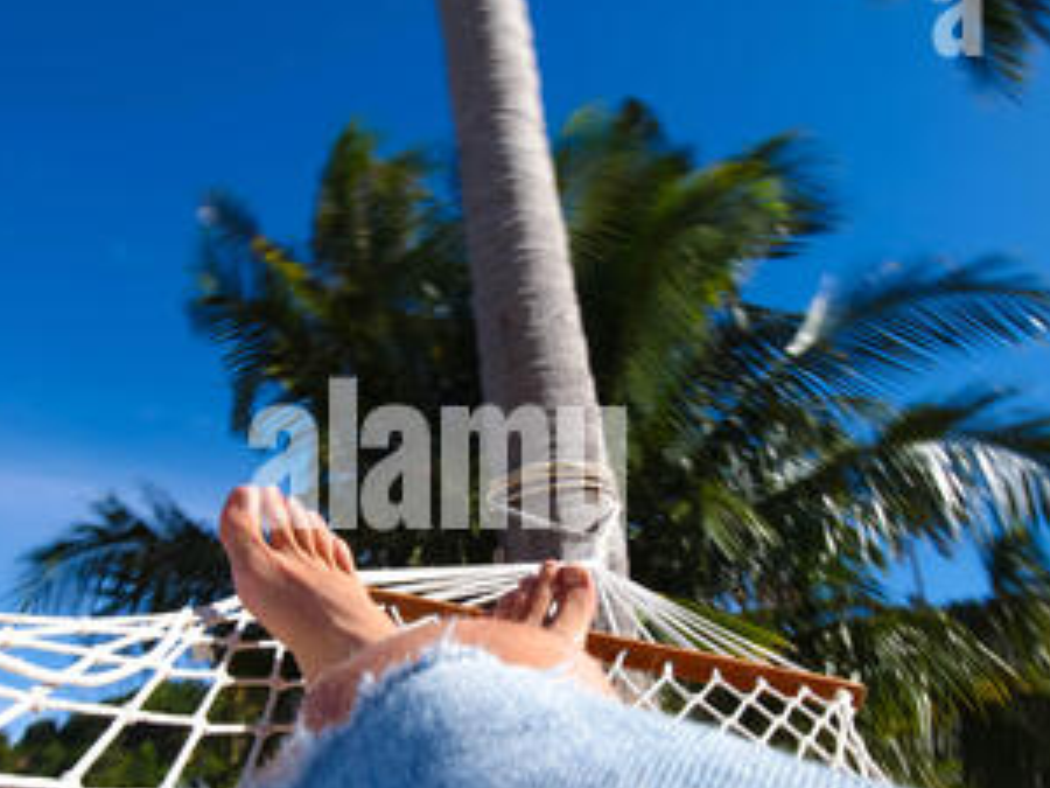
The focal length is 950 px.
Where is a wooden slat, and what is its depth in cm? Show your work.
Pixel: (652, 653)
Edges: (372, 597), (862, 698)
Size in pixels = √((862 - 372)² + (698 - 597)²) = 500 px
True size ≈ 75.0 cm
Depth = focal length × true size / size in pixels = 950 × 75.0 / 500 = 142.5 cm
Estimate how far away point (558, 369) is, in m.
1.882
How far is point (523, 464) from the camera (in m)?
1.836
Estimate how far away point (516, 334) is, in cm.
192.5
